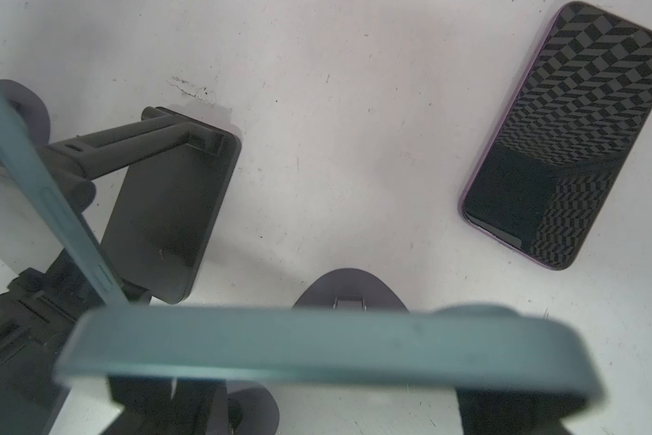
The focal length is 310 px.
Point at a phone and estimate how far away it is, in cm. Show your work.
Location: (540, 184)
Endpoints: (509, 245), (626, 20)
Size in the image = sqrt((626 - 509)**2 + (245 - 20)**2) = 254 px
True size ~ 15.0 cm
Distance from the camera = focal length * true size / size in the image = 310 * 15.0 / 254 = 18.3 cm
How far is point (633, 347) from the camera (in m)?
0.182
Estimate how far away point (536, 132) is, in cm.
19.3
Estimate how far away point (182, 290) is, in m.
0.211
